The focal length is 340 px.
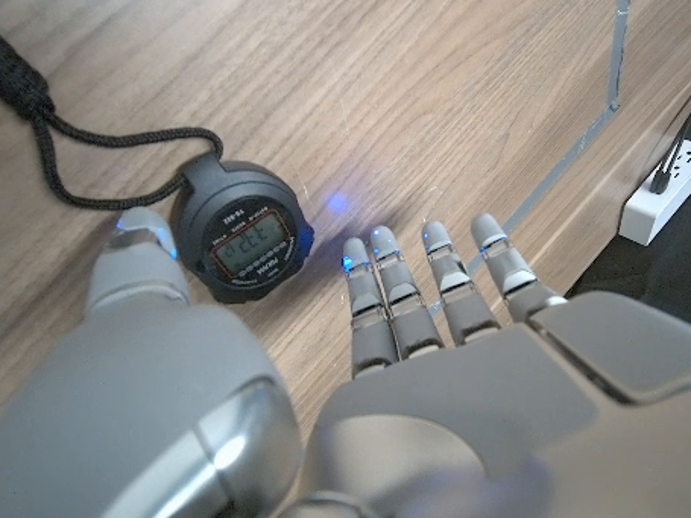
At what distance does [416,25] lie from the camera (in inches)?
7.03

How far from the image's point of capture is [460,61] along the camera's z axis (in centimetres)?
20.3

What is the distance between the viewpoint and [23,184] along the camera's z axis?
13.2cm

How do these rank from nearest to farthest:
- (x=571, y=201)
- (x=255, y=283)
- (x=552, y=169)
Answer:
(x=255, y=283), (x=552, y=169), (x=571, y=201)

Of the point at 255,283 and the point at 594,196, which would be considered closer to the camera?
the point at 255,283

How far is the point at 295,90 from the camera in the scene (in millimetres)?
163

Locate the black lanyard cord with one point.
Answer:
[44,120]

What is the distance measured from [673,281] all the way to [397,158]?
19.12 inches

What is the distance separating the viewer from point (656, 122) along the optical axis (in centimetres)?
39.9

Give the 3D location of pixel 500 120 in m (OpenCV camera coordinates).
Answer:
(0.116, -0.094, 0.245)

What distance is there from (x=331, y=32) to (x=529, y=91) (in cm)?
17.1

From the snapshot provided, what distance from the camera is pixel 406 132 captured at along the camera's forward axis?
207 mm

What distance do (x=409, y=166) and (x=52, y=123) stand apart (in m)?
0.17

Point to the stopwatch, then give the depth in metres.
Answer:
(242, 239), 0.166 metres

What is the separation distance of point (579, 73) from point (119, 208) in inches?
13.23

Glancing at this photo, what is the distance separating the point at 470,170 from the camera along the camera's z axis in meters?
0.25

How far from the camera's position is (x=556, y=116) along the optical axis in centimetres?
28.0

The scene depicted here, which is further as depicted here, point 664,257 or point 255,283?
point 664,257

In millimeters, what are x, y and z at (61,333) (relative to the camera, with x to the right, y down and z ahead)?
(-122, 30, 159)
